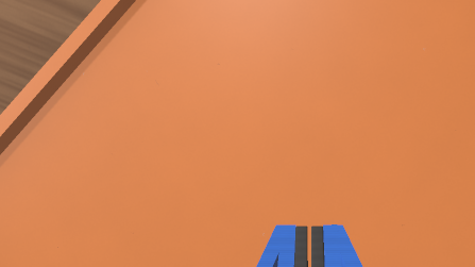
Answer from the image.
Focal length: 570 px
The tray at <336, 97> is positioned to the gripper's right.
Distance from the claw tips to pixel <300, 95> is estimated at 11.7 cm.
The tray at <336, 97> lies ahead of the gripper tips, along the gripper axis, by 11.6 cm.
